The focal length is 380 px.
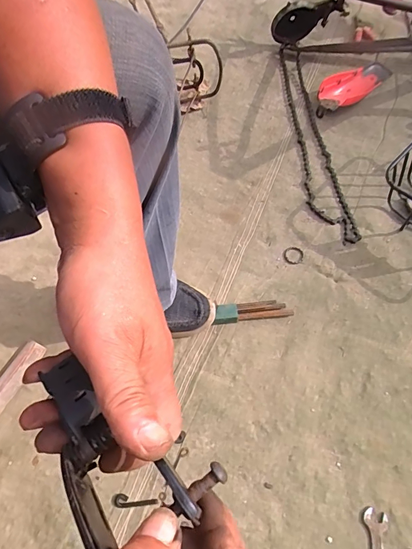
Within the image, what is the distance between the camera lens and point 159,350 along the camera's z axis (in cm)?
21.1

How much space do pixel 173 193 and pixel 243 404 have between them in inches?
14.01

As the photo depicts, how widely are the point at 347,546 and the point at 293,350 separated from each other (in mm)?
280

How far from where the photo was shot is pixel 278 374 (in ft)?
2.071

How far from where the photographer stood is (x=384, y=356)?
62.8 centimetres

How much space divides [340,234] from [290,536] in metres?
0.497

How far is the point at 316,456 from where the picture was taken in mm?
586

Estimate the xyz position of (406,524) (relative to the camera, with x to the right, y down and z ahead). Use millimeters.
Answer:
(283, 353, 539)

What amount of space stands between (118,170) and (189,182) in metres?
0.587

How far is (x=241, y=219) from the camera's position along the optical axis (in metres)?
0.748

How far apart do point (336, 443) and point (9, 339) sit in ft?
1.884

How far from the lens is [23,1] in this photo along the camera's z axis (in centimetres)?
21.2

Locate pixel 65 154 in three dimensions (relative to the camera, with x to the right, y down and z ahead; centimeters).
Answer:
(-7.9, -6.8, 21.5)

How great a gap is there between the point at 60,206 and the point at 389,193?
0.673 m

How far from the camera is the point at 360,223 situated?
0.711 m

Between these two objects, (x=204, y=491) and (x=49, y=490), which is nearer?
(x=204, y=491)

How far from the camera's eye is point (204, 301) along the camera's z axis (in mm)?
644

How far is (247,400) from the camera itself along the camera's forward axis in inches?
24.25

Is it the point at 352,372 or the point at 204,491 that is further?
the point at 352,372

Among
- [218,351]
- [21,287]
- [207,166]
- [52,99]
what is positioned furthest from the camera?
[207,166]

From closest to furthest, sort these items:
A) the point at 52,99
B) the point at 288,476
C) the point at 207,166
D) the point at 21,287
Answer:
1. the point at 52,99
2. the point at 288,476
3. the point at 21,287
4. the point at 207,166

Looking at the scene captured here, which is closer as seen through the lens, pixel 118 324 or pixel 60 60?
pixel 118 324

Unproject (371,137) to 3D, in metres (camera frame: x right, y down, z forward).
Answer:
(0.338, -0.281, 0.781)
